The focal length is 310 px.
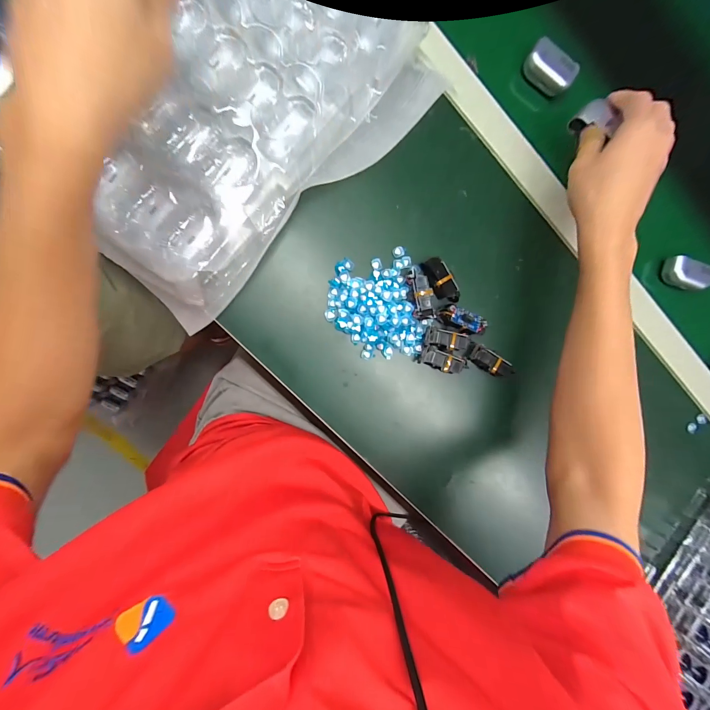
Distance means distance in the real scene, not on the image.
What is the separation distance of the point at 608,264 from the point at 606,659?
0.927 ft

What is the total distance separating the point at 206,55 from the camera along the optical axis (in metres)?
0.267

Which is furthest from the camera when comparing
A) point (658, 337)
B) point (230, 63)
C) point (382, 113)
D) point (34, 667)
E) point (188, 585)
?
point (658, 337)

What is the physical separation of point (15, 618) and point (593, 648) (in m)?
0.314

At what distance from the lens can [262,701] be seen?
12.7 centimetres

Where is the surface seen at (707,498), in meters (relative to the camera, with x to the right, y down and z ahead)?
(0.461, 0.187, 0.409)

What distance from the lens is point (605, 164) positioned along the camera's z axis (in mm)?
278

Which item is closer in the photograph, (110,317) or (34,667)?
(34,667)

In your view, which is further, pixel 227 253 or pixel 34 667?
pixel 227 253

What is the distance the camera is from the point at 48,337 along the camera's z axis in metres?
0.202

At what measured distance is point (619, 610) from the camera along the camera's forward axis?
7.56 inches

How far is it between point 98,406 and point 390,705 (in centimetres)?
95.7

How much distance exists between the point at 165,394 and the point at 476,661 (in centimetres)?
96.3

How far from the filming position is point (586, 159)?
0.967 feet

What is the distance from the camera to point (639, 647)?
0.601ft

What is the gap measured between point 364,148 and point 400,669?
0.428 metres

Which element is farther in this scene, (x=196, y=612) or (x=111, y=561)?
(x=111, y=561)

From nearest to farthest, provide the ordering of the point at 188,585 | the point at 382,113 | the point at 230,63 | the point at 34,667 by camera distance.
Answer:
the point at 34,667, the point at 188,585, the point at 230,63, the point at 382,113

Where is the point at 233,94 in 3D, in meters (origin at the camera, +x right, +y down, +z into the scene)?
(-0.107, -0.229, 0.275)

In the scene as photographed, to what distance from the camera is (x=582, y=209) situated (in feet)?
0.948

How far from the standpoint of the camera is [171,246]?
0.277 meters

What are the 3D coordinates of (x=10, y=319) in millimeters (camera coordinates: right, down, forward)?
(-205, -21, 186)

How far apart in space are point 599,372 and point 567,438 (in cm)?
6.7
